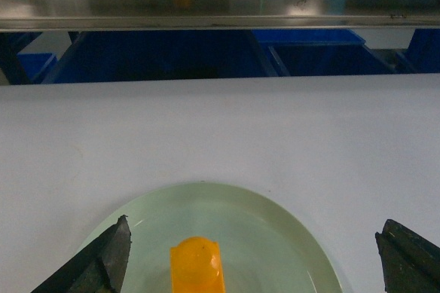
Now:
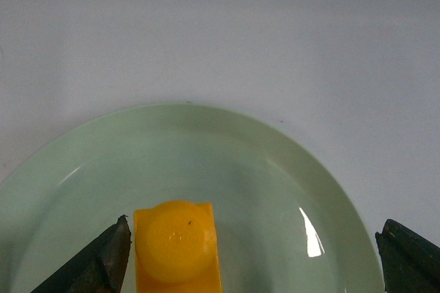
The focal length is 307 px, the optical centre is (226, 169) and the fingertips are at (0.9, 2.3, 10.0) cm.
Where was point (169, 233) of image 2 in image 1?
[191, 253]
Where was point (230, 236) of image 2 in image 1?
[235, 272]
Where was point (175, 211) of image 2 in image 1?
[194, 241]
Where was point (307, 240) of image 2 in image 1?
[291, 272]
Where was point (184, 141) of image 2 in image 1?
[200, 209]
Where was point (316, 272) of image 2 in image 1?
out of view
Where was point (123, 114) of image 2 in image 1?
[160, 192]
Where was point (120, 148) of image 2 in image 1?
[157, 214]
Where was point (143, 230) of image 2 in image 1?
[175, 257]
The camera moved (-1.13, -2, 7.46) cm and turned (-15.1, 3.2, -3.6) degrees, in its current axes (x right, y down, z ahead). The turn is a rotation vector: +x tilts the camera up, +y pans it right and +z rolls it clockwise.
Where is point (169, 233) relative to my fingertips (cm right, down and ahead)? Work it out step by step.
Same point in image 1: (191, 253)
Lens distortion: small
Corrected for the turn = (191, 253) rotated by (15.1, -3.2, 3.6) degrees = (172, 168)
Shift in y = 168 - 233 = -65 px
Pixels from centre = 168 - 169 = -1 px
Depth = (focal length · move down - pixels from centre · move ahead) / shift = (307 · (-2) - (-1) · 7.46) / (-65) = (-614 - (-7.46)) / (-65) = -606.54 / (-65) = 9.3 cm
Right of the camera = (x - centre x) · depth / focal length = (169 - 226) · 9.3 / 307 = -1.7 cm
Down from the camera = (y - centre y) · depth / focal length = (233 - 169) · 9.3 / 307 = 1.9 cm
From the fingertips = (right, down, depth) - fingertips = (-1.7, 1.9, 9.3) - (0.9, 2.3, 10.0) = (-2.6, -0.4, -0.7) cm
Between the fingers? maybe
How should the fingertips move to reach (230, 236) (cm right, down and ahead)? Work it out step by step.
Same point in image 1: (235, 272)
Lens distortion: small
Corrected for the turn = (235, 272) rotated by (15.1, -3.2, 3.6) degrees = (214, 187)
Shift in y = 187 - 236 = -49 px
Pixels from centre = 187 - 169 = 18 px
Depth = (focal length · move down - pixels from centre · move ahead) / shift = (307 · (-2) - 18 · 7.46) / (-49) = (-614 - 134.28) / (-49) = -748.28 / (-49) = 15.3 cm
Right of the camera = (x - centre x) · depth / focal length = (230 - 226) · 15.3 / 307 = 0.2 cm
Down from the camera = (y - centre y) · depth / focal length = (236 - 169) · 15.3 / 307 = 3.3 cm
From the fingertips = (right, down, depth) - fingertips = (0.2, 3.3, 15.3) - (0.9, 2.3, 10.0) = (-0.7, 1.0, 5.3) cm
Between the fingers? no
